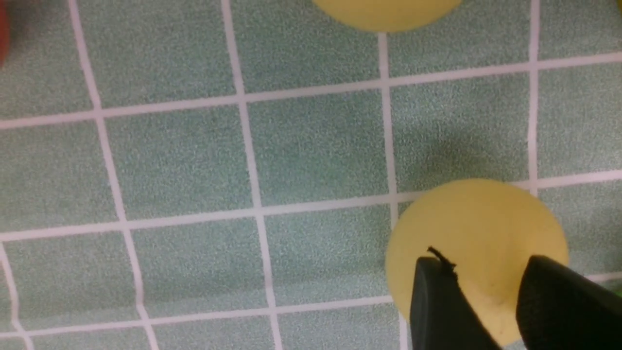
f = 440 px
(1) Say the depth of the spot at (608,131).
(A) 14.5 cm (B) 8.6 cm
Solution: (A)
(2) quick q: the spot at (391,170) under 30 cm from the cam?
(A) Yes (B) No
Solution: (A)
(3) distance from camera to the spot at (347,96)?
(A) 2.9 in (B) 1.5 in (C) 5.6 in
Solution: (C)
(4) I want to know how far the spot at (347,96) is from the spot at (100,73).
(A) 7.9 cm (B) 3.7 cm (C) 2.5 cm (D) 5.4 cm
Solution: (A)
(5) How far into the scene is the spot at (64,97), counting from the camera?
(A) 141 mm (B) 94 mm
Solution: (A)
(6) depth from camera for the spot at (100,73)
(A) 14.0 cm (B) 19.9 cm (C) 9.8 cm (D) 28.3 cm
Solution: (A)
